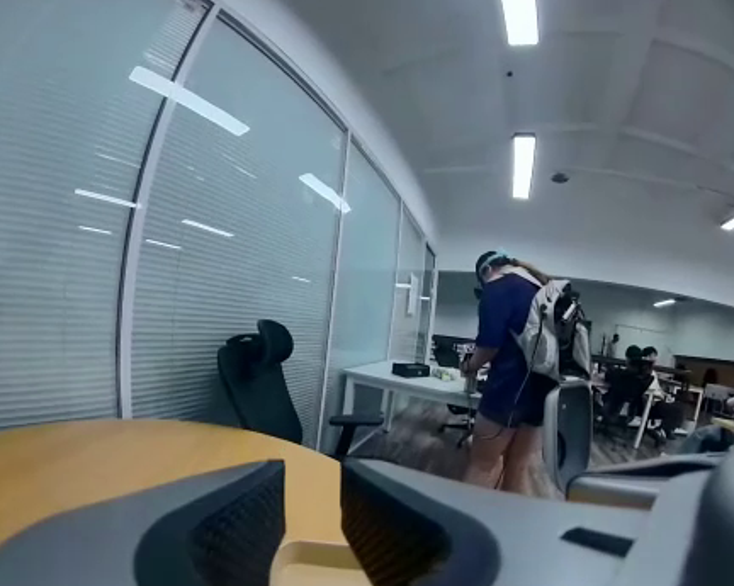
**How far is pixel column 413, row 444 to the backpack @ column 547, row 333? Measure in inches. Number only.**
67.6

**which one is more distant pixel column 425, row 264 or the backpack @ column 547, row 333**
pixel column 425, row 264

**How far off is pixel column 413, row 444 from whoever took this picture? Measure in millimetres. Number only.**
2133

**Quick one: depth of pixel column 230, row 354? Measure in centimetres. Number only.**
65.2

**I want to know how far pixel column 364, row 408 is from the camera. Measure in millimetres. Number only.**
2003

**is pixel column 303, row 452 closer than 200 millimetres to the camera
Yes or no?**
No.

